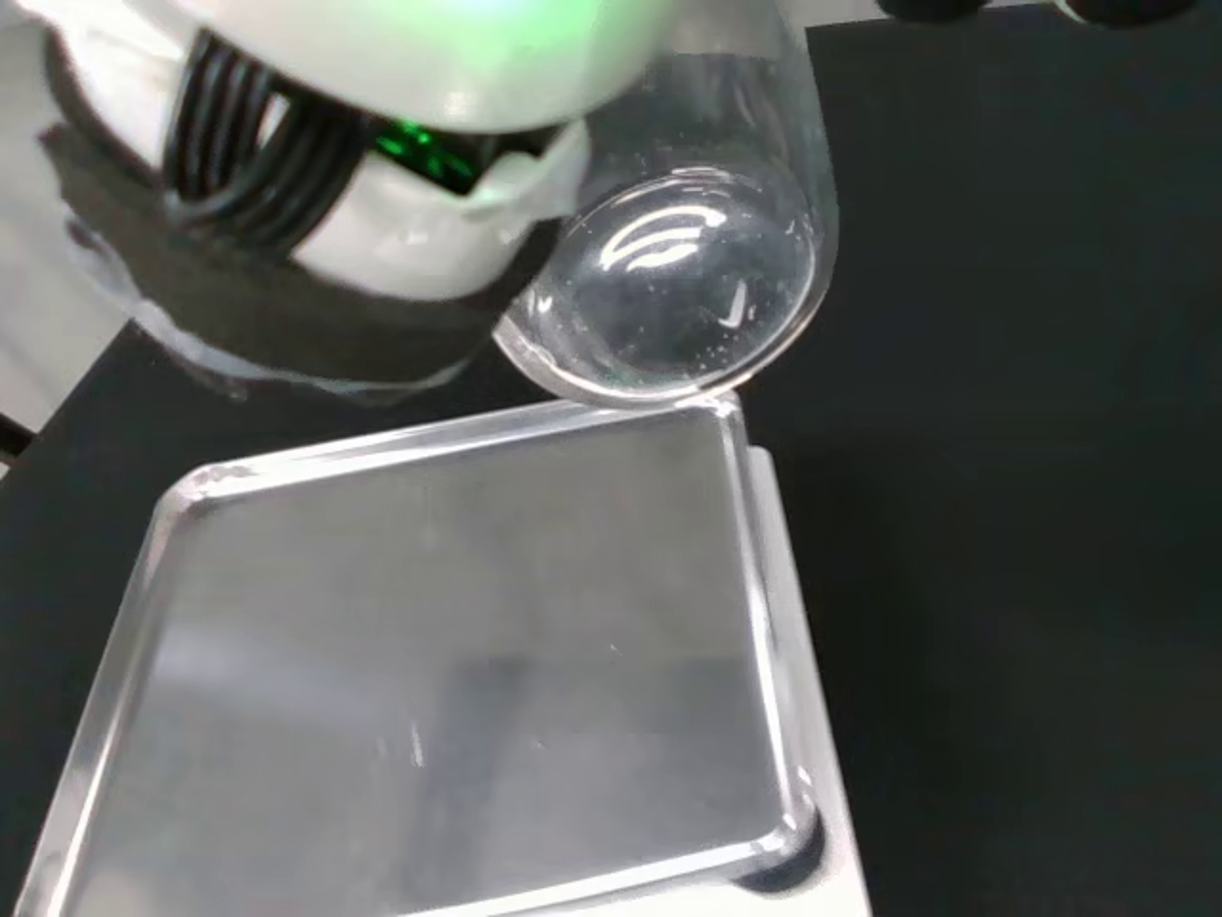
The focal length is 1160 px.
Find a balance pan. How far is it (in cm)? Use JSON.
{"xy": [461, 669], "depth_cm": 30.9}
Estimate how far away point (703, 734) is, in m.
0.279
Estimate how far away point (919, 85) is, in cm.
59.7
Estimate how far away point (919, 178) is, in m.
0.540
